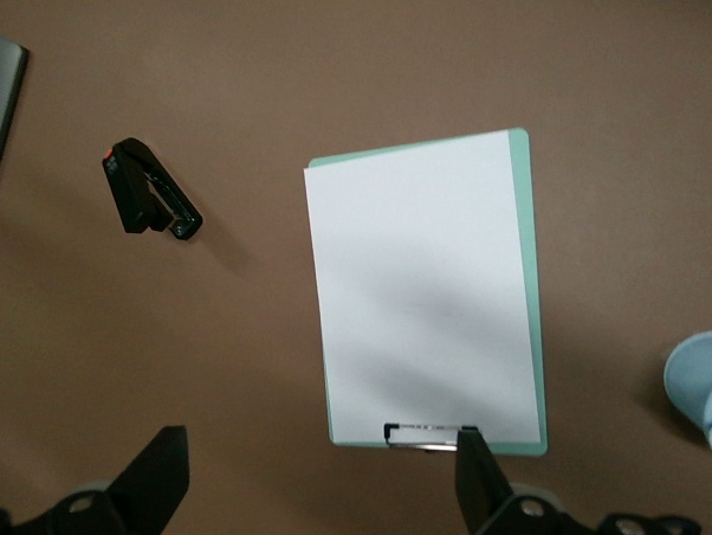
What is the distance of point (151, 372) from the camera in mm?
575

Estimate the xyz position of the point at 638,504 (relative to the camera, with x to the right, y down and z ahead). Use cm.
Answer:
(25.5, 21.5, 40.7)

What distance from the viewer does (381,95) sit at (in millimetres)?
467

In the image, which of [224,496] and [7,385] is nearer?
[224,496]

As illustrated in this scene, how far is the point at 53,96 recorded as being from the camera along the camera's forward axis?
0.606m

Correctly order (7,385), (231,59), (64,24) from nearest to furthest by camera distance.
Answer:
(231,59), (64,24), (7,385)

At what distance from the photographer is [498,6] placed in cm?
42.8

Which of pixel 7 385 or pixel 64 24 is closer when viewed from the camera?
pixel 64 24

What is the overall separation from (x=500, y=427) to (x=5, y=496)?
0.723 meters

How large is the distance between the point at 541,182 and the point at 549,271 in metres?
0.083

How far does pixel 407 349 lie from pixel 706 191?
0.297 metres

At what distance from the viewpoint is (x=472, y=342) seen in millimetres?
446

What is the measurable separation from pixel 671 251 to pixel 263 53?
451 mm

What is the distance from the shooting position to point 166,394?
56.9cm

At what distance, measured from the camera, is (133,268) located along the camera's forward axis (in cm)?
57.7

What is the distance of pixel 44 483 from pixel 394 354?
55.9cm

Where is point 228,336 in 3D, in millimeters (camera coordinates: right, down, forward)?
(-149, 81, 536)

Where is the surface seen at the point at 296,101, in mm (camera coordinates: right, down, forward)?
(-65, -180, 496)

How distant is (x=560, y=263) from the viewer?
0.420 m

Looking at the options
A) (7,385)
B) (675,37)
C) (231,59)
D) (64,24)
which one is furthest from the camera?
(7,385)

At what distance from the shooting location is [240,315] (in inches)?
20.87

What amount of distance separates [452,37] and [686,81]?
20.5cm

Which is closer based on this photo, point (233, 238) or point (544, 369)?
point (544, 369)
